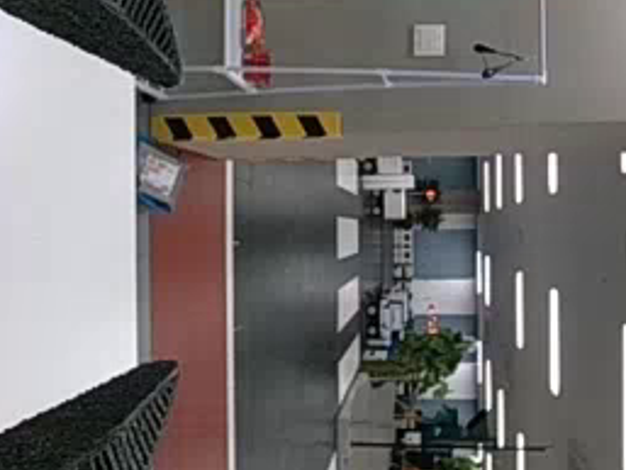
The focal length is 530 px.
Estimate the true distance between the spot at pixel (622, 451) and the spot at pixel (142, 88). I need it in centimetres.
~426.7 centimetres
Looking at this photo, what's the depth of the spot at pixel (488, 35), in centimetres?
~197.9 centimetres
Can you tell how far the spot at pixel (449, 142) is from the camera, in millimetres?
~2369 millimetres
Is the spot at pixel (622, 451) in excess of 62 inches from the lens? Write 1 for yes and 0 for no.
1
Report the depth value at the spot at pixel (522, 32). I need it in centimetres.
~194.8 centimetres
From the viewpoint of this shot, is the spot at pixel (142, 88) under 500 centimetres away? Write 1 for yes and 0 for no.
1
